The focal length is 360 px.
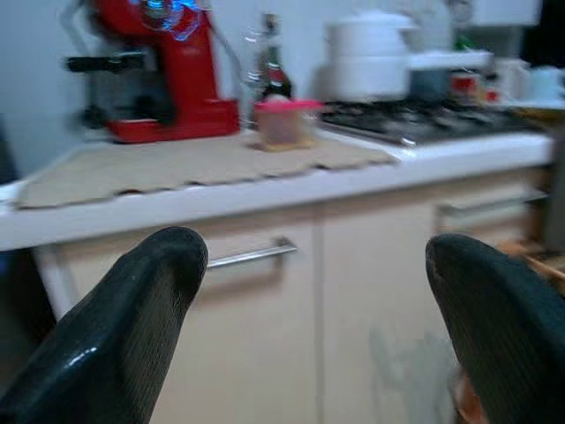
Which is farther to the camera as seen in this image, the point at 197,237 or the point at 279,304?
the point at 279,304

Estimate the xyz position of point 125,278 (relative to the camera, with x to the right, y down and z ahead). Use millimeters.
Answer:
(-30, 13, 68)

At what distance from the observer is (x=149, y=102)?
821 mm

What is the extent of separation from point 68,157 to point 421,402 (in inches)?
31.53

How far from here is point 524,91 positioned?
953 millimetres

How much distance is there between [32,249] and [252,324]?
10.79 inches

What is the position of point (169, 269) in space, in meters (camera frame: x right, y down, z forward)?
(-0.025, 0.013, 0.079)

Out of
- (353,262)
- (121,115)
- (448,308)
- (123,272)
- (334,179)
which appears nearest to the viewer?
(123,272)

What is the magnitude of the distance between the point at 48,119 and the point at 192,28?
42.9 cm

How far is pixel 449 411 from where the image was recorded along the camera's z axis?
0.75m

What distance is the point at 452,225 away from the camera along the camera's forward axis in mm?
552

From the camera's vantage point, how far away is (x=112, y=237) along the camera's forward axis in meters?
0.38

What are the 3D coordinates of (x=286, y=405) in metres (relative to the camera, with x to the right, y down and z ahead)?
(0.005, 0.309, 0.572)

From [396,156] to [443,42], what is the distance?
57.2cm

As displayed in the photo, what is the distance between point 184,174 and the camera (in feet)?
1.47

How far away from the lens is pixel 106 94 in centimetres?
78.2

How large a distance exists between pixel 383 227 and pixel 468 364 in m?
0.44

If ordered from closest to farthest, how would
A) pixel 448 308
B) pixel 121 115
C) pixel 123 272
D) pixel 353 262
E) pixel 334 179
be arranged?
pixel 123 272, pixel 448 308, pixel 334 179, pixel 353 262, pixel 121 115

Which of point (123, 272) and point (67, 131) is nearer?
point (123, 272)

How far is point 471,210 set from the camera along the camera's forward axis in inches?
21.47

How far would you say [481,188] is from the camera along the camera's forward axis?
21.38 inches

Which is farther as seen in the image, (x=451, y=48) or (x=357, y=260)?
(x=451, y=48)

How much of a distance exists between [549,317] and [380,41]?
847 mm
